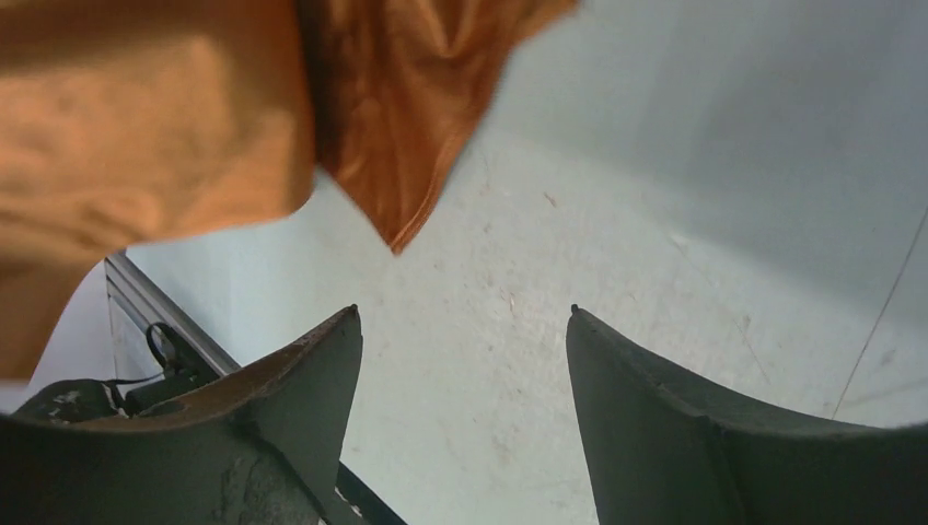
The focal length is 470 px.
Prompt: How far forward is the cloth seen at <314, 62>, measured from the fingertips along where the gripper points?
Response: around 0.177 meters

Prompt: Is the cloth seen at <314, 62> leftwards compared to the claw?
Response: yes

